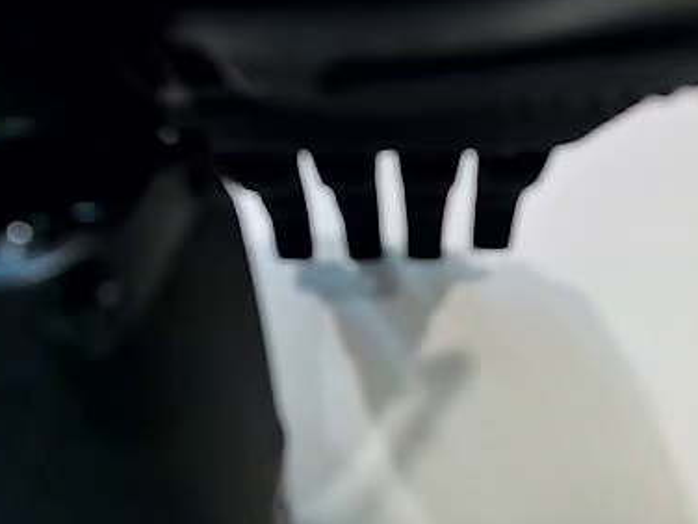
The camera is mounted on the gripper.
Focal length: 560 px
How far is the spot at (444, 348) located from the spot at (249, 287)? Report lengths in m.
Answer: 0.139 m
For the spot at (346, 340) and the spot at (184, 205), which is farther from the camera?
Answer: the spot at (346, 340)
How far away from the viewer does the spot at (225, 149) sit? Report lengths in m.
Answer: 0.067 m
